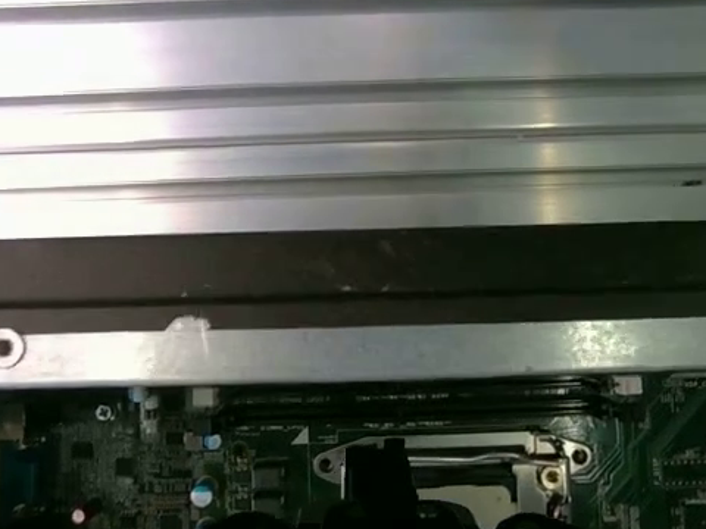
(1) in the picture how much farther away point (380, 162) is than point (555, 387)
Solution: 0.037m
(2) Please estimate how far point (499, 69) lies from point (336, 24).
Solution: 0.073m
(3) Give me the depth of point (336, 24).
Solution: 0.247m
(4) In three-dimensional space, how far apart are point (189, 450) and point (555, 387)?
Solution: 0.136m
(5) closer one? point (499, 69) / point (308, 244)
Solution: point (308, 244)
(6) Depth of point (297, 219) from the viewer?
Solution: 0.253m
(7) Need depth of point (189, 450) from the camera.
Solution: 0.215m
